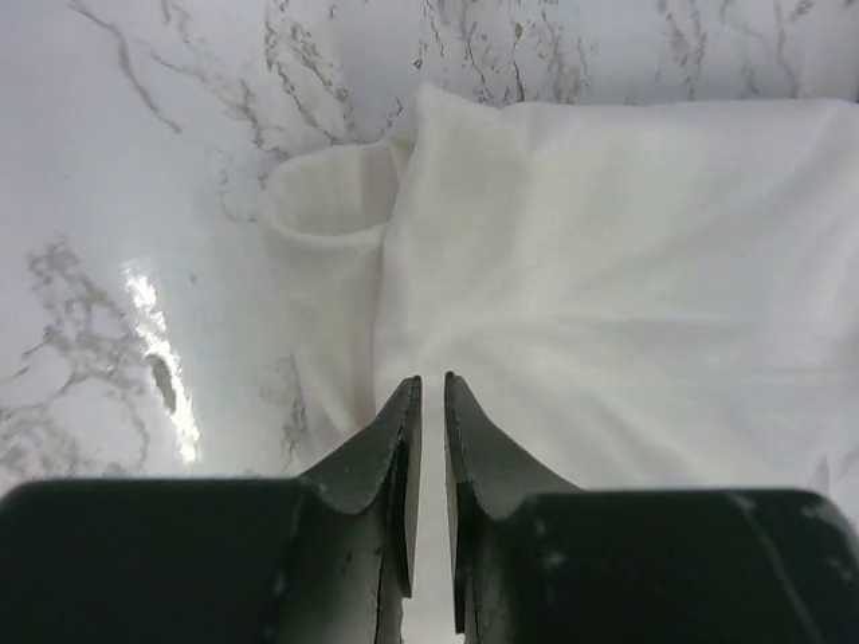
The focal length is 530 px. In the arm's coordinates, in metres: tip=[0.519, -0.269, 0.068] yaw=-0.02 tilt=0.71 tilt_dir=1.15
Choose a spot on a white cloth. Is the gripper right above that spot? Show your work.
White cloth: pixel (634, 275)
Spot straight below the gripper: (405, 360)
Gap right in the image: about 0.083 m
Gap up in the image: about 0.026 m
Image right, in the arm's axes = (cos(yaw), sin(yaw)) = (cos(-0.02), sin(-0.02)) = (1.000, -0.020)
Image up, in the arm's axes = (-sin(yaw), cos(yaw)) = (0.020, 1.000)
Move = gap right * image right + gap up * image up = 0.083 * (1.000, -0.020) + 0.026 * (0.020, 1.000) = (0.084, 0.024) m
Goal = tip + move = (0.519, -0.269) + (0.084, 0.024) = (0.603, -0.245) m
Length of the move = sqrt(0.084^2 + 0.024^2) = 0.087 m
Lined up (within 0.02 m)? 0.087 >= 0.02, so no
